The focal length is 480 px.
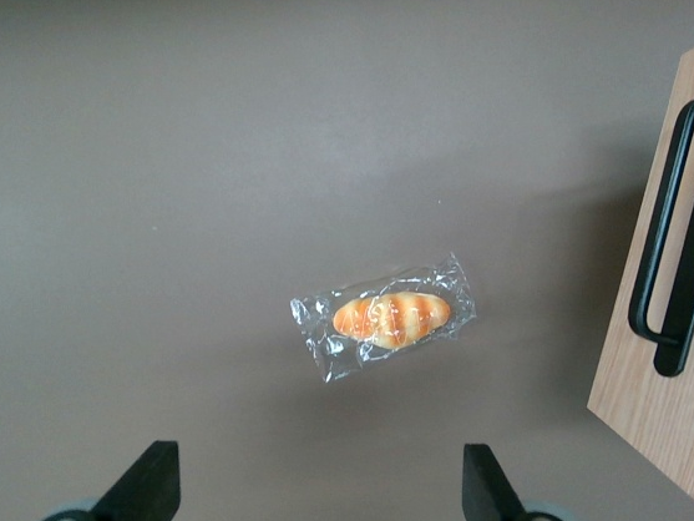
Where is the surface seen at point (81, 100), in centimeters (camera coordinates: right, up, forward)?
(-30.0, 18.1, 55.1)

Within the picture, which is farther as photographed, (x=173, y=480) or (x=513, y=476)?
(x=513, y=476)

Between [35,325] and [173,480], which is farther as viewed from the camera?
[35,325]

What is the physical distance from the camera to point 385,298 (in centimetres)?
53.3

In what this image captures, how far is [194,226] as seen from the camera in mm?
557

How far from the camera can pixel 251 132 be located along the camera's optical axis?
1.807 ft

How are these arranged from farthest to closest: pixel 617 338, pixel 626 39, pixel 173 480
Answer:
pixel 626 39 > pixel 617 338 > pixel 173 480

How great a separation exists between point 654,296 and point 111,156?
0.55 metres

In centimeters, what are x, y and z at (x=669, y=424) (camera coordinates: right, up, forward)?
(21.7, -11.0, 31.7)

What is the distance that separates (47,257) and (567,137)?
612 mm

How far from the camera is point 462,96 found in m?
0.54

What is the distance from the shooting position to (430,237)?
21.80 inches

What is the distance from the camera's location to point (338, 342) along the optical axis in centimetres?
55.3

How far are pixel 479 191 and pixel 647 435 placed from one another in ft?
0.99

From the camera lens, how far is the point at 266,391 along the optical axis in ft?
1.85

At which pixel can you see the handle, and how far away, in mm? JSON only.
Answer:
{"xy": [687, 233], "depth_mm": 327}

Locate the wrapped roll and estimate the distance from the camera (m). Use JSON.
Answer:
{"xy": [386, 319], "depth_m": 0.521}

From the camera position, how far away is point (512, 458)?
0.56m

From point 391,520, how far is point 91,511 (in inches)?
21.12
